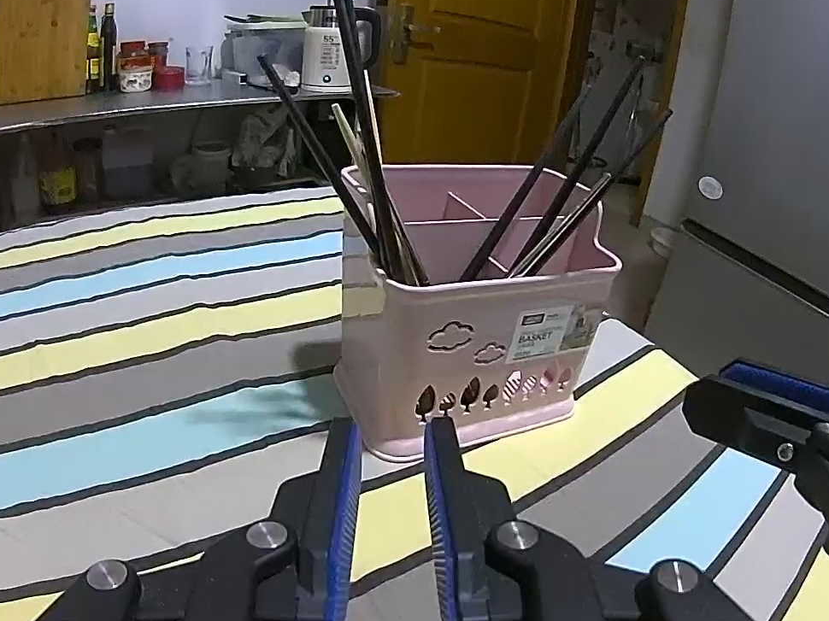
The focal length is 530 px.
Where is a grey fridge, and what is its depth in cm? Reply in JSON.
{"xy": [756, 219], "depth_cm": 90.0}
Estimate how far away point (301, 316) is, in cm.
40.5
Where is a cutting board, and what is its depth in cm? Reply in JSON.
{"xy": [40, 10], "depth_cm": 106.1}
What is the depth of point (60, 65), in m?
1.16
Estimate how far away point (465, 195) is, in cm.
33.0
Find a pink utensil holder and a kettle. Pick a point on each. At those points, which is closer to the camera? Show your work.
Pink utensil holder: at (490, 354), depth ≈ 27.7 cm
Kettle: at (325, 64), depth ≈ 127.4 cm
Comparison: 27.7 < 127.4
Answer: pink utensil holder
